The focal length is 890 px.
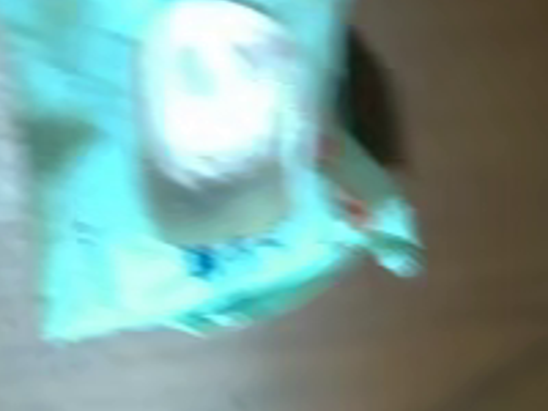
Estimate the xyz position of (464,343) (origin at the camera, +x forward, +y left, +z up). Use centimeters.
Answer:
(23.5, -4.9, -3.5)

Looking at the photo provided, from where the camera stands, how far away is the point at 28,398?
8.30 inches

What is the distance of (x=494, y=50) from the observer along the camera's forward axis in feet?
0.583

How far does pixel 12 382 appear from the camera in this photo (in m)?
0.206

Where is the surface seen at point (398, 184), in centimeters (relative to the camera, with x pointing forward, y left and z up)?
(19.5, -2.7, 0.5)

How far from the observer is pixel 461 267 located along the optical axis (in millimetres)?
216

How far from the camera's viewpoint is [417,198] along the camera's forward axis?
19.8 centimetres

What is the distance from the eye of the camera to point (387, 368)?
0.235 metres

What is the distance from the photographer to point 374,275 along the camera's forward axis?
0.211 meters

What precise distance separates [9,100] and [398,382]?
13.1 centimetres

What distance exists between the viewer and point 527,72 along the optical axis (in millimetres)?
183

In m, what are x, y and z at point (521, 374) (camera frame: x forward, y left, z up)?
(0.250, -0.067, -0.045)

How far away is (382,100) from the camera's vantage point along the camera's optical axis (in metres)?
0.179
